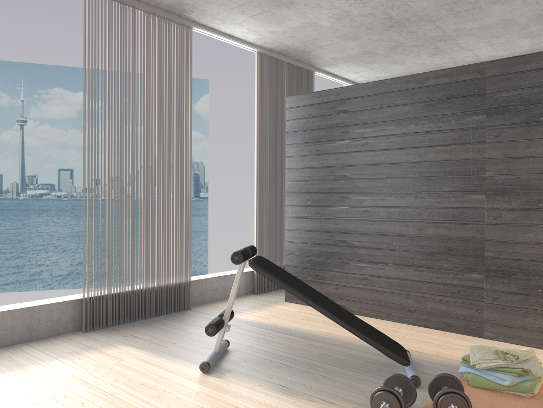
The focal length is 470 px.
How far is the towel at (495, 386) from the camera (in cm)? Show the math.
Opposite edges: (463, 378), (542, 382)
True size ~ 46.6 cm
Apparent size = sqrt((542 - 463)**2 + (382 - 378)**2) = 79 px
Depth = focal length * true size / apparent size = 470 * 46.6 / 79 = 277.2 cm
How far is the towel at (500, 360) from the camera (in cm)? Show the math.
Opposite edges: (469, 353), (539, 364)
True size ~ 41.9 cm
Apparent size = sqrt((539 - 469)**2 + (364 - 353)**2) = 71 px
Depth = focal length * true size / apparent size = 470 * 41.9 / 71 = 277.4 cm
